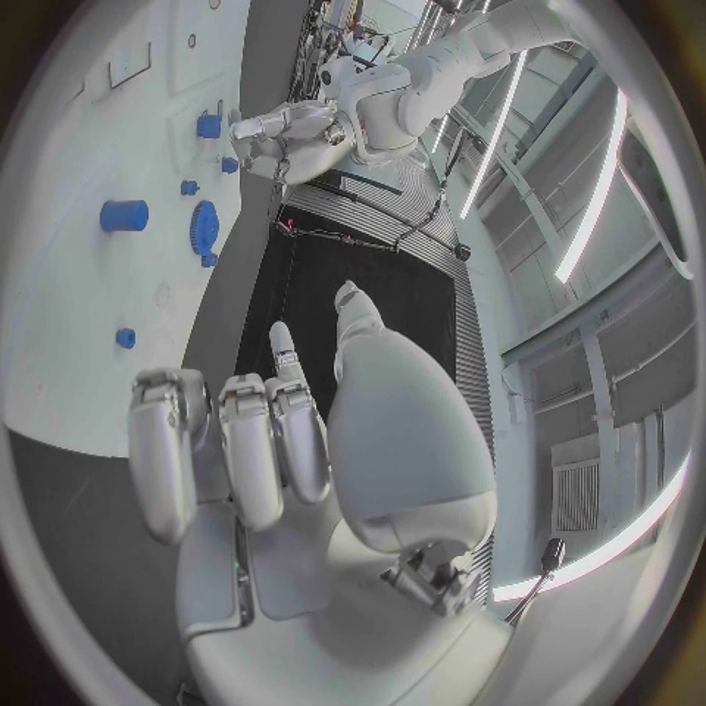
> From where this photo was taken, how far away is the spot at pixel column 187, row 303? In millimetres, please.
221
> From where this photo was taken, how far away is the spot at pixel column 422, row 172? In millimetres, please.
2397
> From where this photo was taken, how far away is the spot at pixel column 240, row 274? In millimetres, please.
457
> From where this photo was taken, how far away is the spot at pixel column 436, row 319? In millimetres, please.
1241
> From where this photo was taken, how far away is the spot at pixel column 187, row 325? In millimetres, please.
230
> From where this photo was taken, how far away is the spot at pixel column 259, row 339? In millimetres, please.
847
